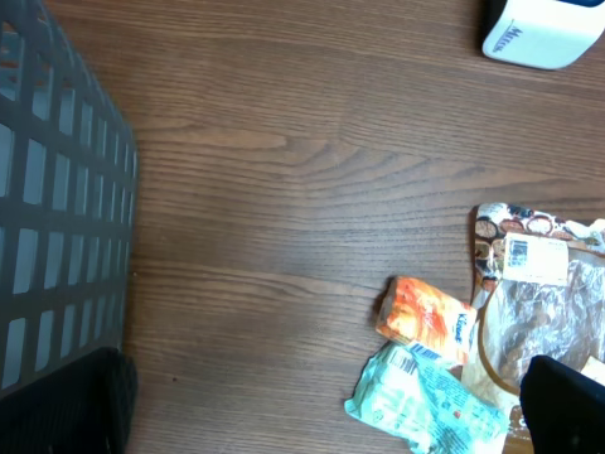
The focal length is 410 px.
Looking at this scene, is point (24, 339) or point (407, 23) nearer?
point (24, 339)

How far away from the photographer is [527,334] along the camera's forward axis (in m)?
0.331

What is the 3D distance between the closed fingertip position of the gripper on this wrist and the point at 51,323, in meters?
0.172

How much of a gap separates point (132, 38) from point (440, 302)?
35.5cm

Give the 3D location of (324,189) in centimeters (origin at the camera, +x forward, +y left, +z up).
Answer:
(36.6, -2.0, 3.3)

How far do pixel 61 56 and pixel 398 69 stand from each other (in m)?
0.280

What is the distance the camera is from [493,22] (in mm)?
353

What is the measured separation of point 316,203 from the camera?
0.365 m

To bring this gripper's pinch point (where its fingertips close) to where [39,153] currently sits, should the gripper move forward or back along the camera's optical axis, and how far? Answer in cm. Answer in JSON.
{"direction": "forward", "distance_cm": 9.1}

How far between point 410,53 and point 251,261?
0.243 meters

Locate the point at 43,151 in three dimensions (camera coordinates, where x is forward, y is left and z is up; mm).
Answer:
(188, 115, 33)

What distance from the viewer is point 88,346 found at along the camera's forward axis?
263mm

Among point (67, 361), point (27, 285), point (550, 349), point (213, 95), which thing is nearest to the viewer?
point (27, 285)

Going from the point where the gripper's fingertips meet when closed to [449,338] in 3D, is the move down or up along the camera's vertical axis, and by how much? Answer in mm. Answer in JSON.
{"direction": "down", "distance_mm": 57}

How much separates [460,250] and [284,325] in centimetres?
17.3

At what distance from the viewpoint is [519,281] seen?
335mm

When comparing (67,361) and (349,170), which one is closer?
(67,361)

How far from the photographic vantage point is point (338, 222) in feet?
1.196

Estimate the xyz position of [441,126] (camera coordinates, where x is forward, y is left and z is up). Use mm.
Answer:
(374, -130, 93)

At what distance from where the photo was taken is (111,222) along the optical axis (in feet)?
0.957

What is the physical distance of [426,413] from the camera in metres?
0.327

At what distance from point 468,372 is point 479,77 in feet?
0.896

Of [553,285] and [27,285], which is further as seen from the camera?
[553,285]

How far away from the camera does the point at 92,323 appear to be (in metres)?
0.269

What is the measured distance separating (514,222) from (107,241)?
32.1cm

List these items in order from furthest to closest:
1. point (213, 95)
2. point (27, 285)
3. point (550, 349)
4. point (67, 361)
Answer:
point (213, 95) → point (550, 349) → point (67, 361) → point (27, 285)

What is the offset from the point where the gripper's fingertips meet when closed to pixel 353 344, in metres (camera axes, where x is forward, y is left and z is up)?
(0.262, -0.041, -0.070)
